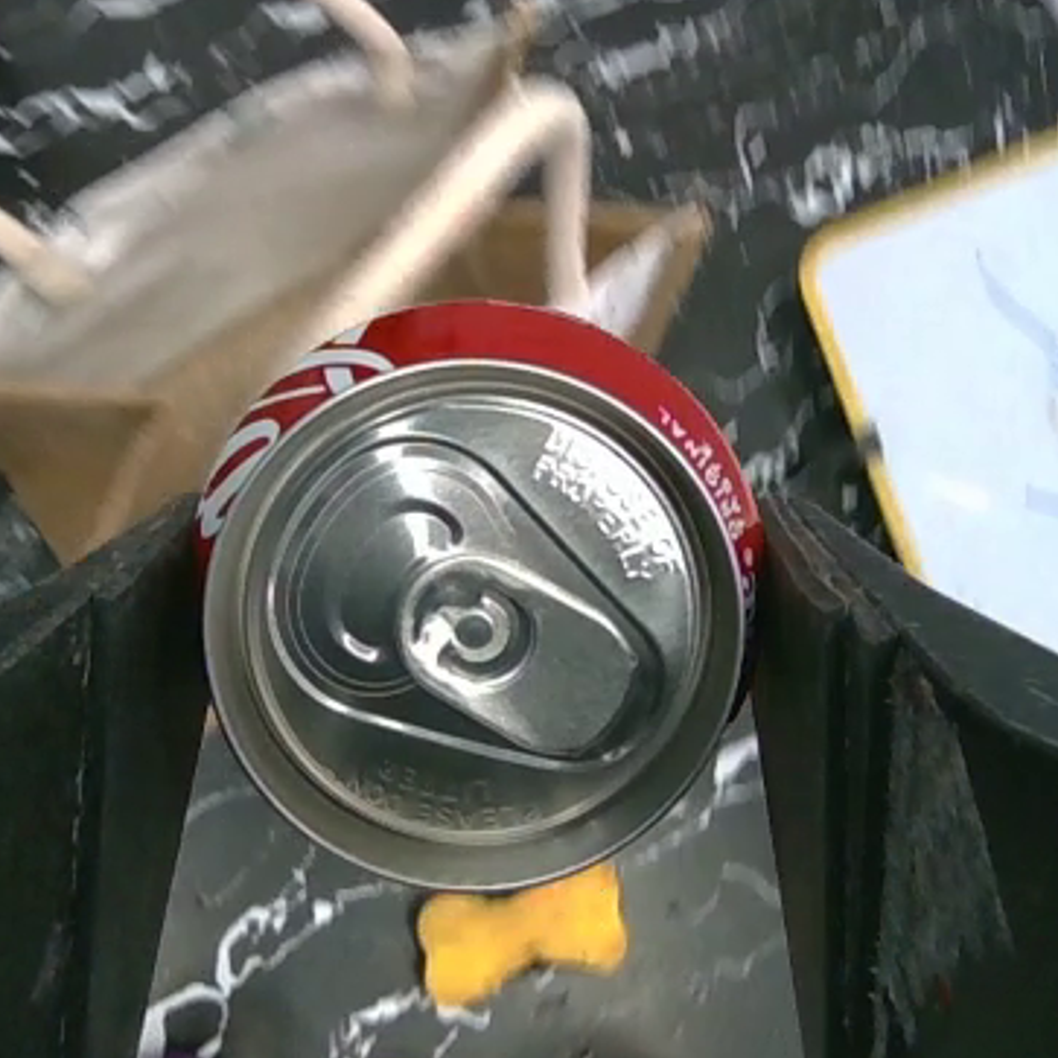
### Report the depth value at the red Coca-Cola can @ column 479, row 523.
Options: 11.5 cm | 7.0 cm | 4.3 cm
11.5 cm

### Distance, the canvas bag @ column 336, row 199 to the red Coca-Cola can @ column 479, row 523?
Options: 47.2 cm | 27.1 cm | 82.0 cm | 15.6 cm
27.1 cm

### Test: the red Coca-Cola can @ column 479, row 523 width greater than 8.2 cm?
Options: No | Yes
No

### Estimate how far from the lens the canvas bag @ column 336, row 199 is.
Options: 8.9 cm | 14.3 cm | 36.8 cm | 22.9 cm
36.8 cm

